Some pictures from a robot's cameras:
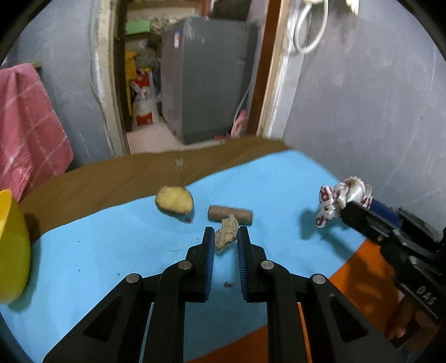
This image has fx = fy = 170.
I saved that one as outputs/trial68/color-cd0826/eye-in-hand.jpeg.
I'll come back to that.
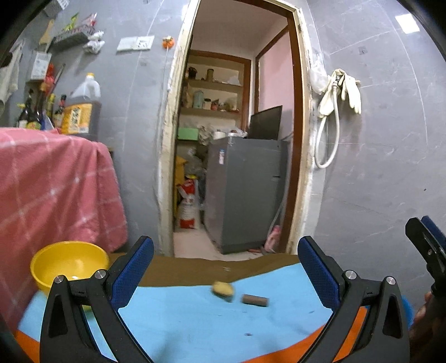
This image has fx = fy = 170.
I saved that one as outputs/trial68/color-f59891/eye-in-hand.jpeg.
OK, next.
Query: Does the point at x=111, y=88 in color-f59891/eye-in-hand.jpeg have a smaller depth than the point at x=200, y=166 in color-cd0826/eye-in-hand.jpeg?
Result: No.
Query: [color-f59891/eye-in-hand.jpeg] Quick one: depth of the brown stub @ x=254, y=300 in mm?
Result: 214 mm.
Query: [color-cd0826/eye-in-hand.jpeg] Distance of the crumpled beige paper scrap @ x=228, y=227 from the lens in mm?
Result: 123 mm.
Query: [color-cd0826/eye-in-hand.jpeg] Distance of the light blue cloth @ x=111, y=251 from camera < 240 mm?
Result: Yes.
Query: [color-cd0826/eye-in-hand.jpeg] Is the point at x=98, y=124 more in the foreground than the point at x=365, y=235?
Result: No.
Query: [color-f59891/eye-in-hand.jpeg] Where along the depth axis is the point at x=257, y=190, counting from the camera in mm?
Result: 1190 mm.
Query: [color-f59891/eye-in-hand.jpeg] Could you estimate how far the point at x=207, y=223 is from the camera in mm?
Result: 1501 mm.
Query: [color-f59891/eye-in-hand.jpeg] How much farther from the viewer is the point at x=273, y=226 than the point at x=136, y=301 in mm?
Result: 1066 mm.
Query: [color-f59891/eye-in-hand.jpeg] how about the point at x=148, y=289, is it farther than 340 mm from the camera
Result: No.
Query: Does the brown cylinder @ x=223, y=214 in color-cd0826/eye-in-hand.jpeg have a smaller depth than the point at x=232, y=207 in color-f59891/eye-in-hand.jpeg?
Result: Yes.
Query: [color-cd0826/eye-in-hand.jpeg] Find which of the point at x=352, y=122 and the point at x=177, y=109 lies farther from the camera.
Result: The point at x=177, y=109.
